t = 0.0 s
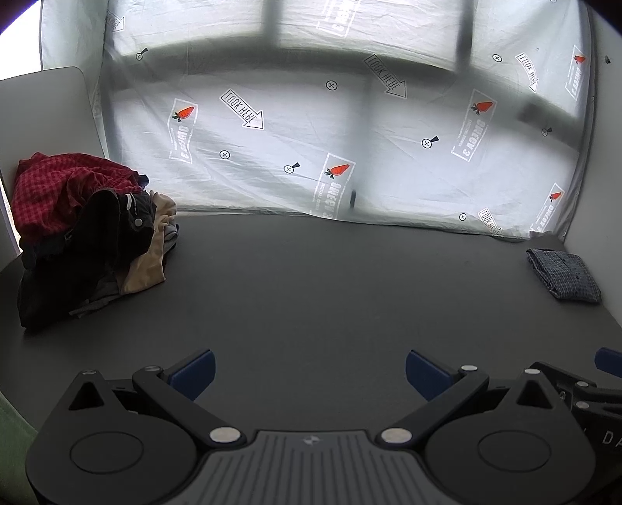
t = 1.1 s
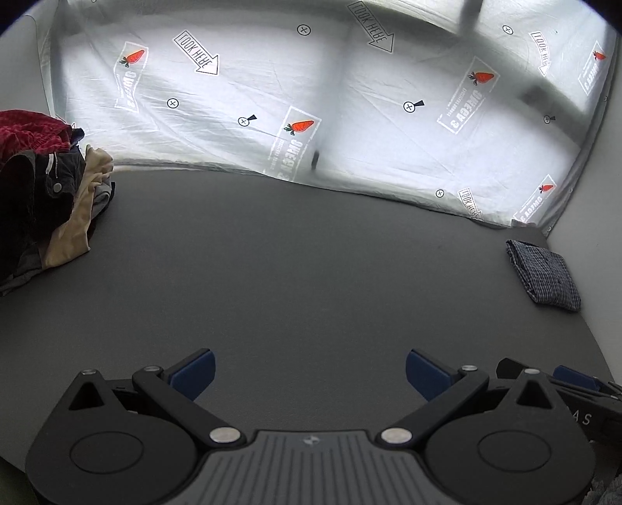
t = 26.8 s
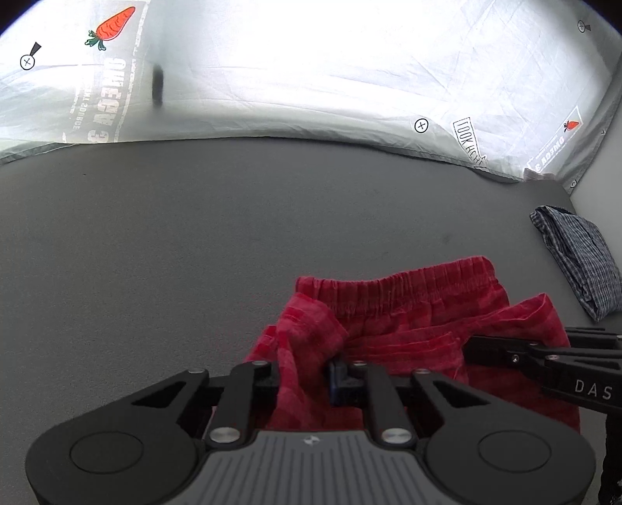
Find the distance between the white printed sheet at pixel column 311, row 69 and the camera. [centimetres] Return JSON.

{"result_cm": 28.2}

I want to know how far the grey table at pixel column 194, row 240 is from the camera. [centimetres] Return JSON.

{"result_cm": 20.9}

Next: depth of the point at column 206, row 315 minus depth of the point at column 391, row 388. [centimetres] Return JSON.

{"result_cm": 9.1}

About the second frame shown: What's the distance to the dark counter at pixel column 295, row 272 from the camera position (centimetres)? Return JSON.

{"result_cm": 50.2}

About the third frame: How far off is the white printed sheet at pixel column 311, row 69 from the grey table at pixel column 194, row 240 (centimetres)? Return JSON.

{"result_cm": 25.4}

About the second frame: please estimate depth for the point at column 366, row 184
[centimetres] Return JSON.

{"result_cm": 75.5}

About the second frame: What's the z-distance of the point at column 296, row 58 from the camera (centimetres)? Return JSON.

{"result_cm": 50.1}

